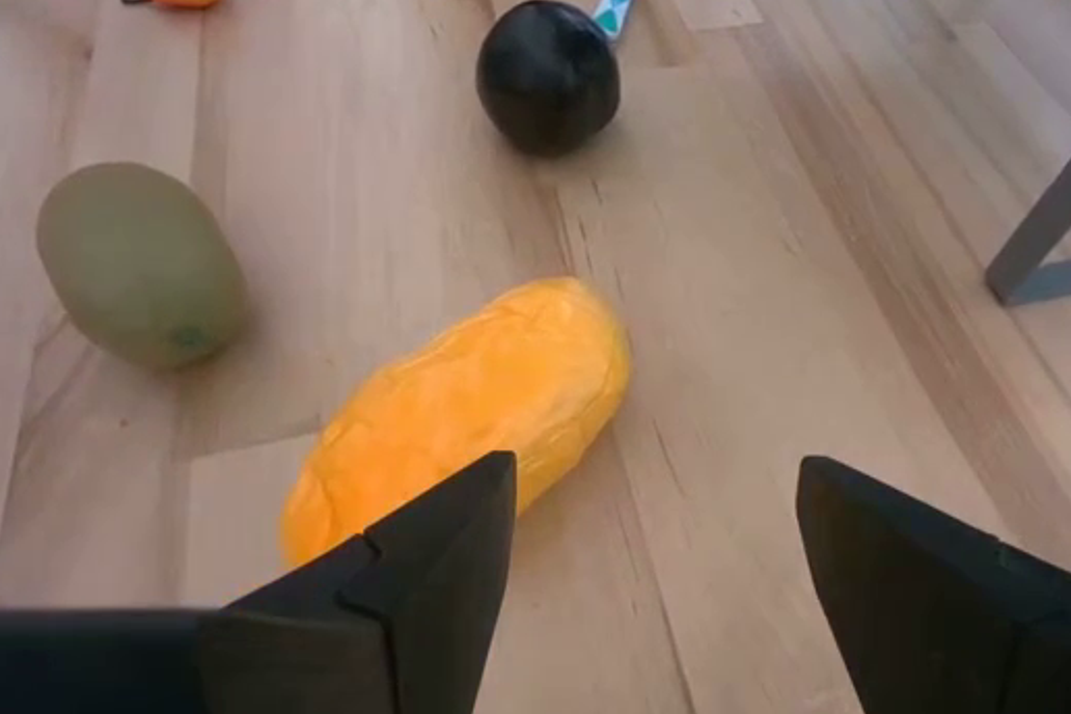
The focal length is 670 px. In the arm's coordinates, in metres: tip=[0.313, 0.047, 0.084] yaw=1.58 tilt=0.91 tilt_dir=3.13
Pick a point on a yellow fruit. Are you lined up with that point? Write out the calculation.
Yellow fruit: pixel (468, 409)
Going straight down, the gripper lands at: (635, 606)
Offset right in the image ≈ -0.045 m
Offset up in the image ≈ 0.037 m
Image right, in the arm's axes = (cos(yaw), sin(yaw)) = (cos(1.58), sin(1.58)) = (-0.009, 1.000)
Image up, in the arm's axes = (-sin(yaw), cos(yaw)) = (-1.000, -0.009)
Move = offset right × image right + offset up × image up = -0.045 × (-0.009, 1.000) + 0.037 × (-1.000, -0.009) = (-0.037, -0.045) m
New position = tip + move = (0.313, 0.047) + (-0.037, -0.045) = (0.276, 0.002) m
Distance to move = √((-0.037)² + (-0.045)²) = 0.058 m
Lined up (within 0.02 m)? 0.058 ≥ 0.02, so no
